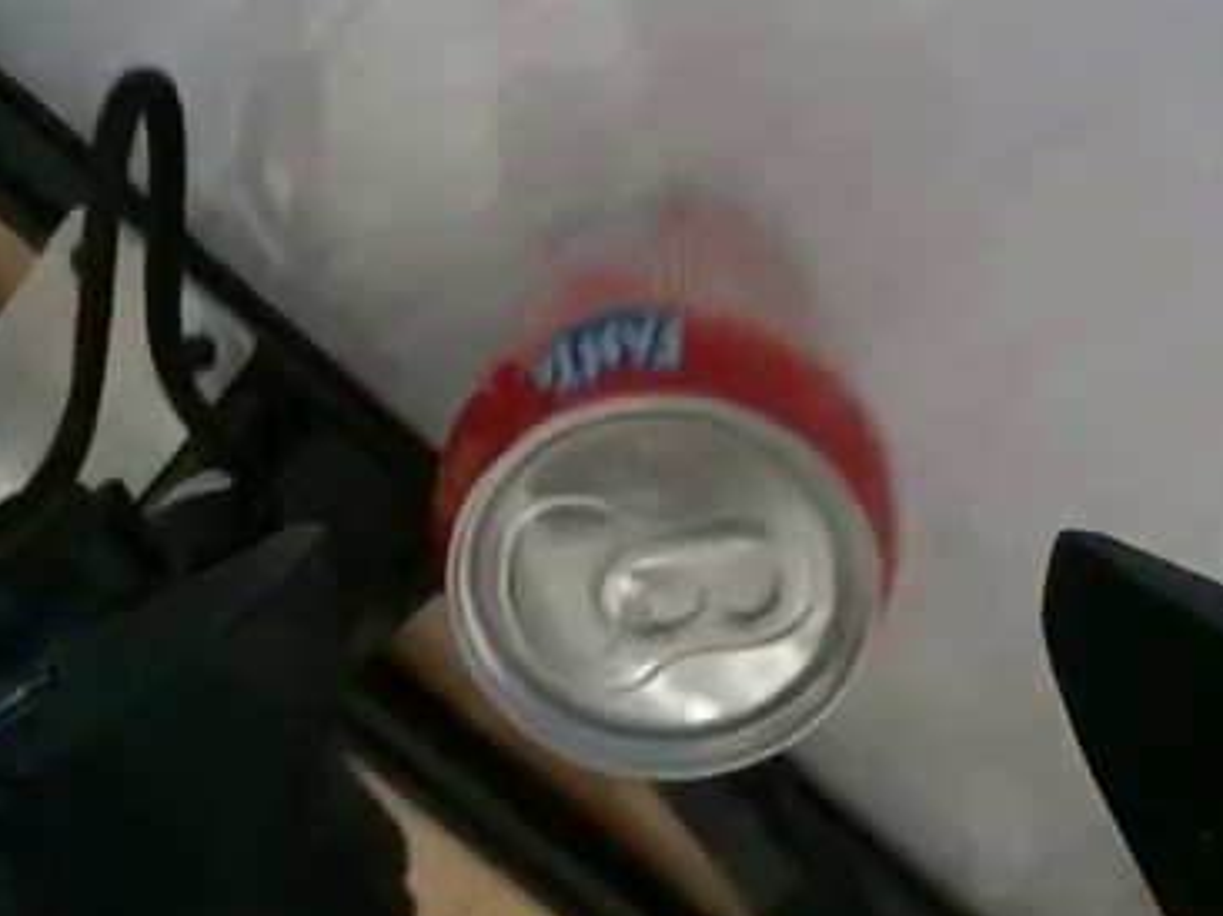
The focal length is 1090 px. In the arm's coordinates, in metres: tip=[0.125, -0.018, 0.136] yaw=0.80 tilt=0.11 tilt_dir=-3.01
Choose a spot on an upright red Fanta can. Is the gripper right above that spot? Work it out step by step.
Upright red Fanta can: pixel (669, 569)
Going straight down, the gripper lands at: (661, 475)
Offset right in the image ≈ 0.001 m
Offset up in the image ≈ -0.013 m
Image right, in the arm's axes = (cos(yaw), sin(yaw)) = (cos(0.80), sin(0.80)) = (0.697, 0.717)
Image up, in the arm's axes = (-sin(yaw), cos(yaw)) = (-0.717, 0.697)
Move = offset right × image right + offset up × image up = 0.001 × (0.697, 0.717) + (-0.013) × (-0.717, 0.697) = (0.010, -0.008) m
Target = tip + move = (0.125, -0.018) + (0.010, -0.008) = (0.135, -0.026) m
Distance to move = √(0.010² + (-0.008)²) = 0.013 m
Lined up (within 0.02 m)? 0.013 < 0.02, so yes
